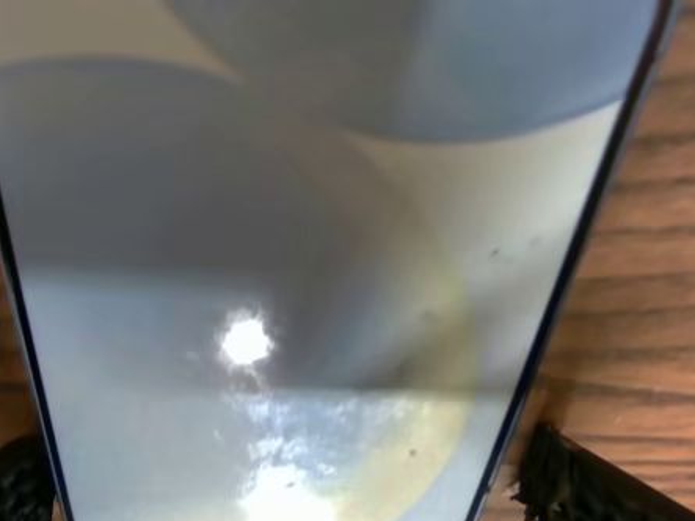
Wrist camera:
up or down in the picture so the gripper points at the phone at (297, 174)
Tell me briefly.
Up.
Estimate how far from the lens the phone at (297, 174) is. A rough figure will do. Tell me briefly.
Depth: 0.07 m.
